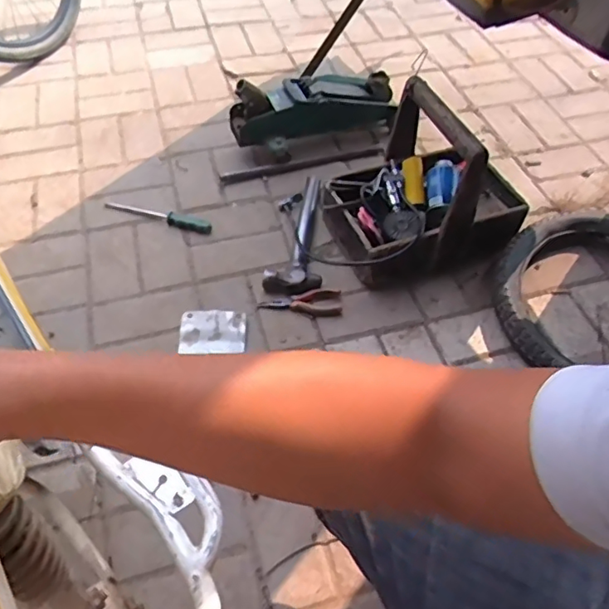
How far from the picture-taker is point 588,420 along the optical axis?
243 mm

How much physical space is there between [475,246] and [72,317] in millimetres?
747

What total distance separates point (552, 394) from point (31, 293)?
0.976 meters

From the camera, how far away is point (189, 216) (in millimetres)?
1124

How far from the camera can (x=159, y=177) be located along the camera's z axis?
3.939 feet

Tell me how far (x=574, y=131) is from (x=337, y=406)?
131.2 cm

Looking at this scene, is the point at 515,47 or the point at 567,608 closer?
the point at 567,608

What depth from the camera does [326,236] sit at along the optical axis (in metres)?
1.110

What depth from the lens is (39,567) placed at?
0.359 meters

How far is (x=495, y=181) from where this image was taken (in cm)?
106.7

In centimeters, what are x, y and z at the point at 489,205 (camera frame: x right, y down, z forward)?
(36.7, -19.7, 108.3)

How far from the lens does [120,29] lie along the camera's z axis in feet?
5.033

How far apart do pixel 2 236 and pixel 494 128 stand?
1102 mm

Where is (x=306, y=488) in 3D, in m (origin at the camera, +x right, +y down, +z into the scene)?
(0.001, 0.103, 0.306)

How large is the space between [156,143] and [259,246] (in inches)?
16.01

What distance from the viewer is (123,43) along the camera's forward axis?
4.930 ft

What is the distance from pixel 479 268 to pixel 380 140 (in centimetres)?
41.5

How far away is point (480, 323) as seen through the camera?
3.278ft

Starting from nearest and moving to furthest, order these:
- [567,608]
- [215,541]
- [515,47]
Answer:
[567,608] < [215,541] < [515,47]

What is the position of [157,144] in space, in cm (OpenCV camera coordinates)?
(-34.2, -37.1, 126.5)

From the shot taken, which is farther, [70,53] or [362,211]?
[70,53]

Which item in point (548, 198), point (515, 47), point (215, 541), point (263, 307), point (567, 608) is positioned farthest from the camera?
point (515, 47)
